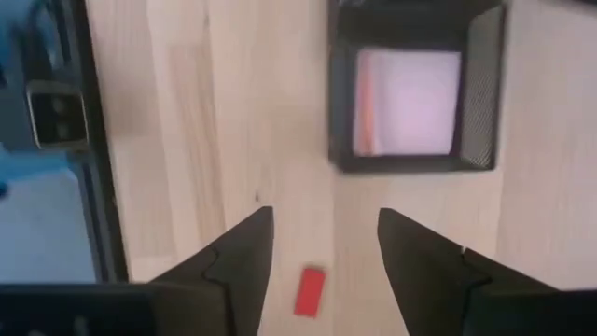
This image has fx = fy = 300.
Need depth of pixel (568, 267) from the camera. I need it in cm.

It's roughly 26.8cm from the lens.

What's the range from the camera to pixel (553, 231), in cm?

That's 26.2cm.

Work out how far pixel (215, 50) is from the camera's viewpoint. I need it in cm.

Estimated at 24.6cm.

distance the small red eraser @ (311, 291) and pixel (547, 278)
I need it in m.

0.214m or so.

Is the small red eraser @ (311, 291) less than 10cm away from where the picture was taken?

nope

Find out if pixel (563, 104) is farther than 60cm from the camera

nope

